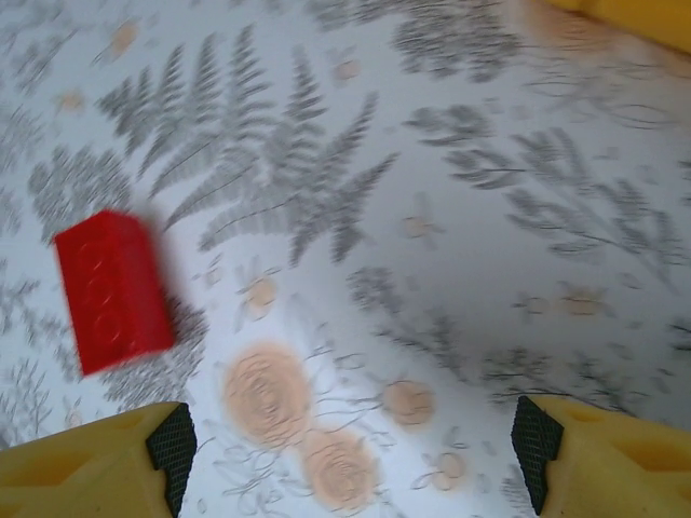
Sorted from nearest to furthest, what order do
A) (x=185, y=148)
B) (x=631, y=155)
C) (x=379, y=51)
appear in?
(x=631, y=155), (x=379, y=51), (x=185, y=148)

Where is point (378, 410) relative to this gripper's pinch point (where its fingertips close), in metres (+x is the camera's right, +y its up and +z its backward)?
(0.010, -0.022, -0.065)

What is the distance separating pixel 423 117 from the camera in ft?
0.54

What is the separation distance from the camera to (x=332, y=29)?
181 mm

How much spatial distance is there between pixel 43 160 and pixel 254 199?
0.13m

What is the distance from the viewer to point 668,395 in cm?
13.3

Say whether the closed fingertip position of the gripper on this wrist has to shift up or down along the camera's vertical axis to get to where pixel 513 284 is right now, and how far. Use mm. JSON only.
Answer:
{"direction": "up", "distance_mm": 26}

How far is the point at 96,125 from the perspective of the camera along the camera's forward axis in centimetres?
21.3

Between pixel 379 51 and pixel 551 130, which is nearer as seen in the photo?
pixel 551 130

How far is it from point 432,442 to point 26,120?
0.859 ft

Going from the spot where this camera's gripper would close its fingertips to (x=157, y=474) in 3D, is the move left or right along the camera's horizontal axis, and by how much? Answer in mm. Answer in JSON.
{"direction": "left", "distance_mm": 37}

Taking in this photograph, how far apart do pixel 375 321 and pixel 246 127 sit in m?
0.10

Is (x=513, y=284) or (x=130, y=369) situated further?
(x=130, y=369)

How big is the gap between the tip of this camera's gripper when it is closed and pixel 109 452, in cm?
4.8

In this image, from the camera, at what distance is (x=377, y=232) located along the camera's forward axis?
0.17 metres

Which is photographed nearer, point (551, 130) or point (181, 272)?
point (551, 130)

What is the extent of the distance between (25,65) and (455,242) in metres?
0.25

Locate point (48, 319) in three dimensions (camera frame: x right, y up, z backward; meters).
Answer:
(-0.150, -0.031, -0.208)

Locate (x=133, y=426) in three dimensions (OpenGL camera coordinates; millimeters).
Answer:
(-40, -31, -78)

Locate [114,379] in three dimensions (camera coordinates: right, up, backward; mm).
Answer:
(-108, -56, -193)

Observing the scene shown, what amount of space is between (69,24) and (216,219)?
0.15 m

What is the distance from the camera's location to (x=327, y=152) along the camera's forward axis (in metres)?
0.18

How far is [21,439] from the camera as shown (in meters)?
0.20

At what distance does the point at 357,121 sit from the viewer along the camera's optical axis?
17.3 centimetres

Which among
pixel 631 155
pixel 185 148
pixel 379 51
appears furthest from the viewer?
pixel 185 148

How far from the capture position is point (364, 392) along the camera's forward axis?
0.527ft

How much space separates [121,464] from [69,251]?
14.7 cm
